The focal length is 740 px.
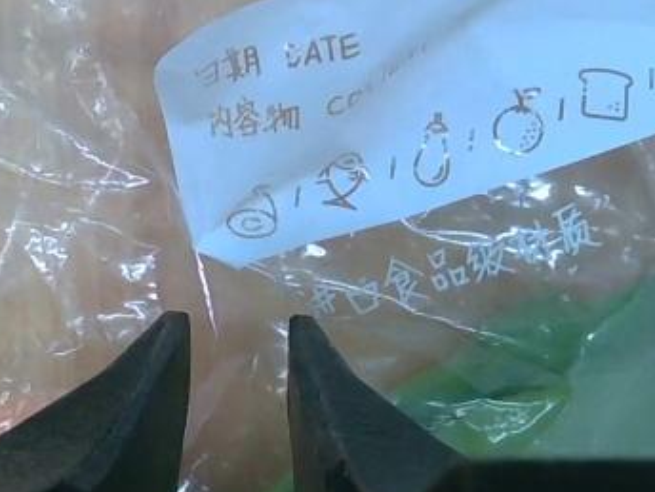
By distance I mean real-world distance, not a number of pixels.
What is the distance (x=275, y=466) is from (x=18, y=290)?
0.09 m

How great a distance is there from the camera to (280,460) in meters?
0.22

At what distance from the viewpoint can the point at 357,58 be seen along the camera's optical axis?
134 mm

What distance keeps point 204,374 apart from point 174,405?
9.5cm

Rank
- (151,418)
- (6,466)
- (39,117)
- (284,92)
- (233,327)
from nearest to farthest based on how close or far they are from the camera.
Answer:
(6,466) < (151,418) < (284,92) < (39,117) < (233,327)

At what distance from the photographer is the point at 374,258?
0.617ft

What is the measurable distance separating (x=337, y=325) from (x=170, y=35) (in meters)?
0.09

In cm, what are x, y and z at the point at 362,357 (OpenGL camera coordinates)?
(0.9, -3.0, -20.1)

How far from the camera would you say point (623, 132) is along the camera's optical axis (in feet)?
0.46

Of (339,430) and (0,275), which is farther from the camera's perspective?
(0,275)

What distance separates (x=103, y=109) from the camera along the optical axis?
197 millimetres

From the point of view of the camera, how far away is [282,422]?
0.22 m

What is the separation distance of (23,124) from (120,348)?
0.223ft

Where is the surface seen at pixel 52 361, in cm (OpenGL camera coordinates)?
(-7.9, -3.3, -20.7)

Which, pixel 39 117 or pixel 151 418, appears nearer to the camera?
pixel 151 418

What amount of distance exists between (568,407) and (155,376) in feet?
0.47

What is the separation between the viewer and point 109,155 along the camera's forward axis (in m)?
0.20

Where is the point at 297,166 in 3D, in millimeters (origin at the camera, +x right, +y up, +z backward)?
(-6, 15, -136)

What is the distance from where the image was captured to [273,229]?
0.455ft

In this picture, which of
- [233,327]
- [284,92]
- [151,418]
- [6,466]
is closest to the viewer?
[6,466]

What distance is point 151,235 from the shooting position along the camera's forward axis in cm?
20.6

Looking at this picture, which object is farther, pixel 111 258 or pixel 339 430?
pixel 111 258
